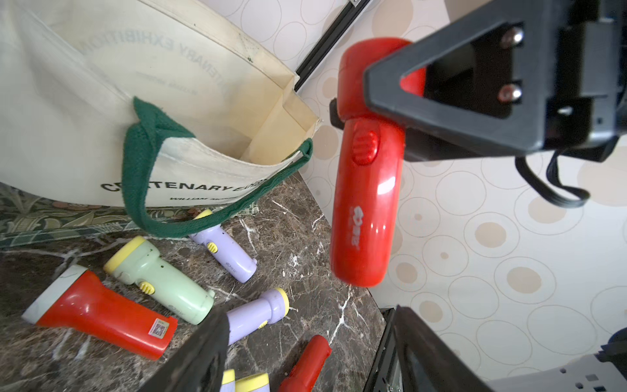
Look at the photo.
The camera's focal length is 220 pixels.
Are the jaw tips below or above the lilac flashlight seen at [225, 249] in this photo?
Below.
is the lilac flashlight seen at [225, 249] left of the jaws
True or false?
True.
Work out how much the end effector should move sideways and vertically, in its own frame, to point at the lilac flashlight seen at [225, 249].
5.1in left, 5.1in down.
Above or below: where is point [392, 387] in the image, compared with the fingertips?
Below.
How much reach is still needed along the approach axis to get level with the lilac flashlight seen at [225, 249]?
7.9in.
